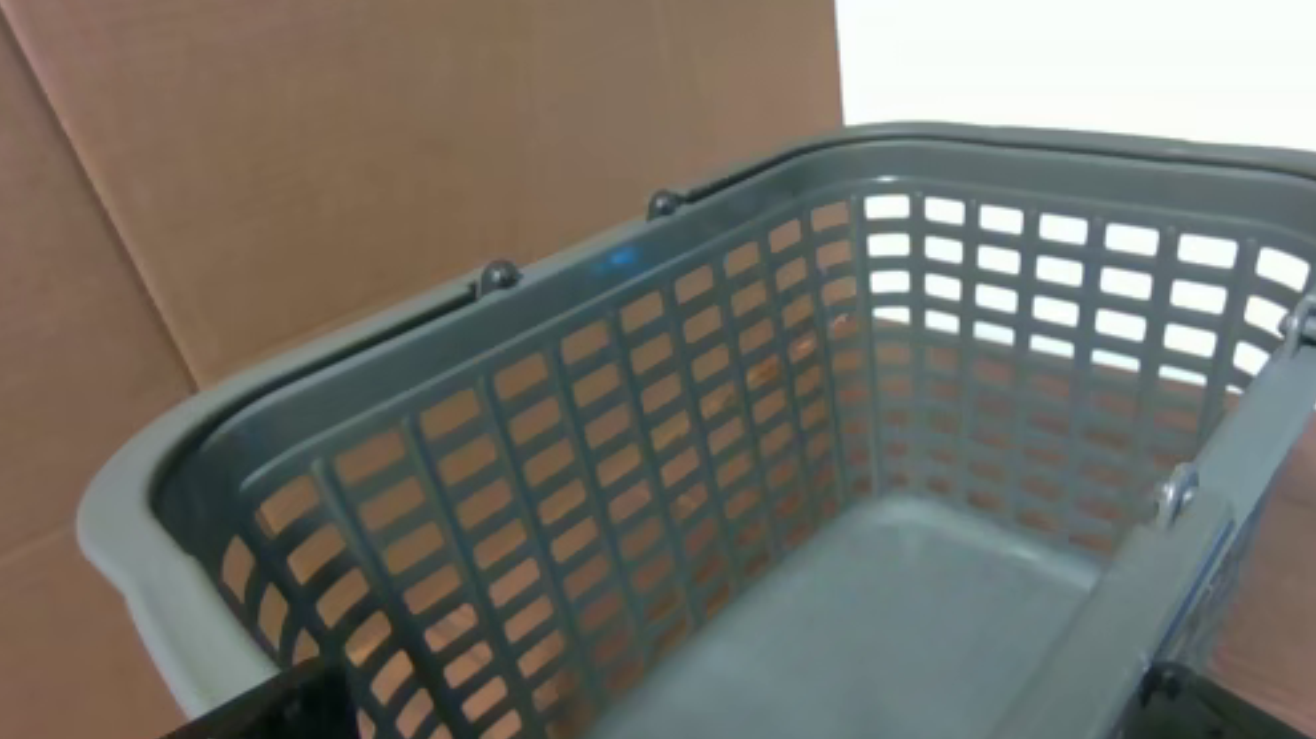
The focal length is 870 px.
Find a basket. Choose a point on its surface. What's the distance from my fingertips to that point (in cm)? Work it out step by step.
Where the fingertips would meet: pixel (726, 707), depth ~ 9.5 cm
Basket: pixel (748, 509), depth ~ 51.8 cm
Ahead = object depth - fingertip depth = 51.8 - 9.5 = 42.3 cm
Right of the fingertips ~ 0.9 cm
Down from the fingertips ~ 3.1 cm
Straight-line distance = sqrt(ahead**2 + right**2 + down**2) = sqrt(42.3**2 + 0.9**2 + 3.1**2) = 42.4 cm
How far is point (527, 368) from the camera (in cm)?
37.7
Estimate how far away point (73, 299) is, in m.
0.398
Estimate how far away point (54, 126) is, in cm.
37.7
